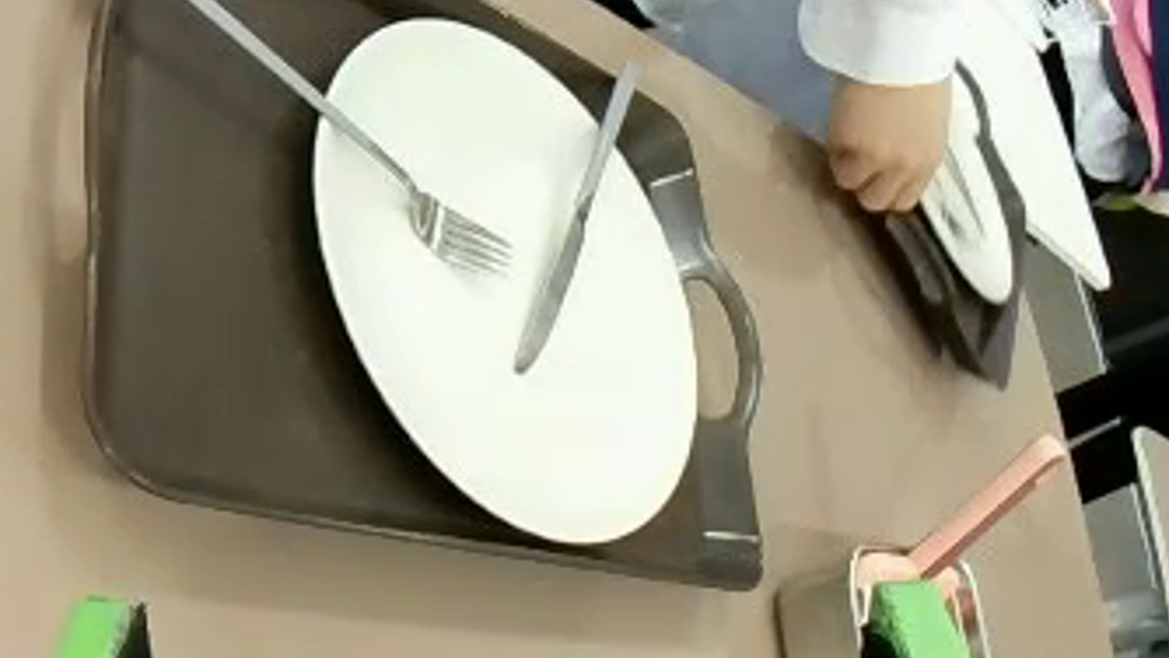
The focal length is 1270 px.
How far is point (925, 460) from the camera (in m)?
0.903
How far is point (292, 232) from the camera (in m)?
0.510
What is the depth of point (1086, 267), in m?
1.565
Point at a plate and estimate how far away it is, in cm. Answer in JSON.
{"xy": [568, 446], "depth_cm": 56.7}
